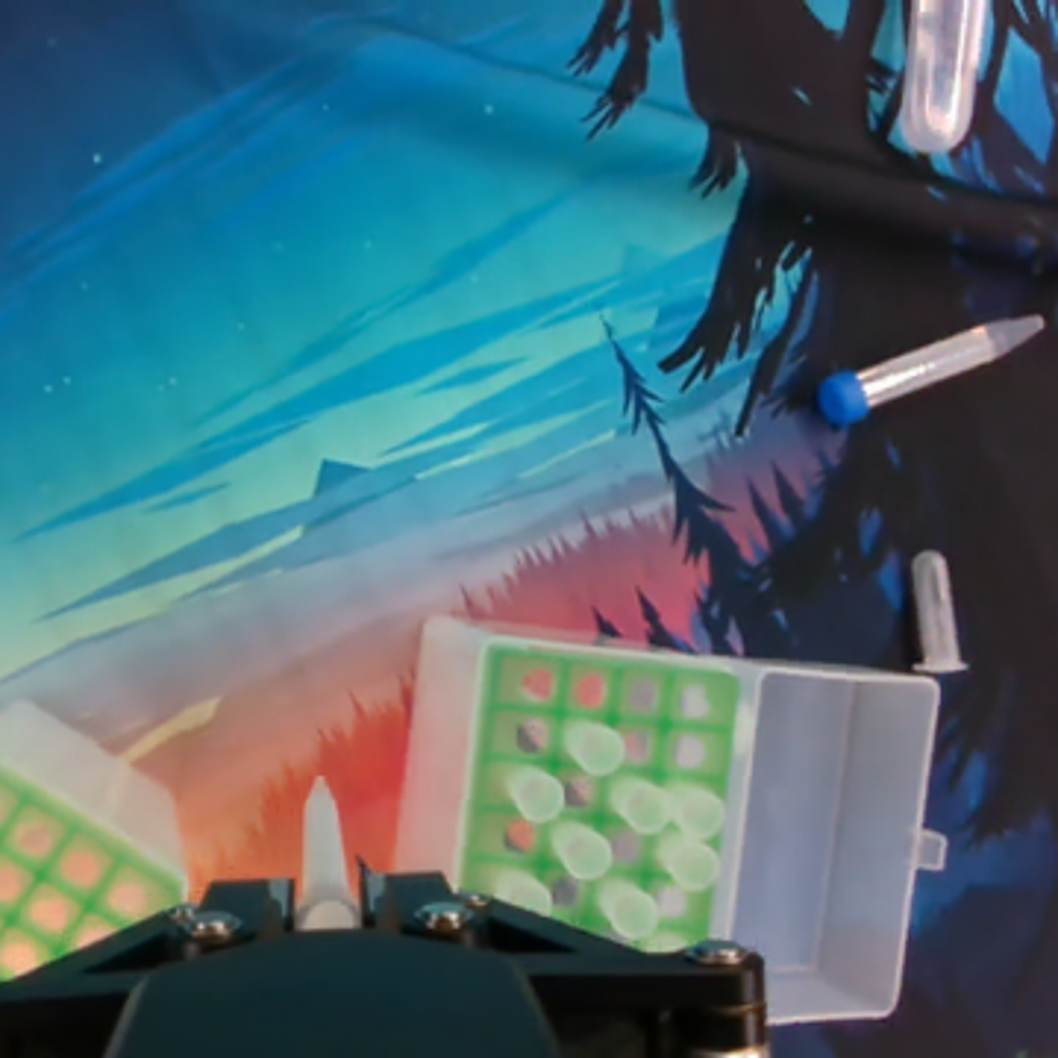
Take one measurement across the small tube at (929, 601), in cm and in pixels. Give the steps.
Physical span ≈ 5.4 cm
Opposite edges: (921, 553), (943, 674)
Apparent span = sqrt((943 - 921)^2 + (674 - 553)^2) = 123 px
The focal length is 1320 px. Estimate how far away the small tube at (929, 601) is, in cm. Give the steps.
Depth = focal length * physical span / apparent span = 1320 * 5.4 / 123 = 58.0 cm
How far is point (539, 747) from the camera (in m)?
0.434
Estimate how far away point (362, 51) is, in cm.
55.1
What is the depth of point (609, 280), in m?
0.569
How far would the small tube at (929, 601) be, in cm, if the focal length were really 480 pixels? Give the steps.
Depth = focal length * physical span / apparent span = 480 * 5.4 / 123 = 21.1 cm
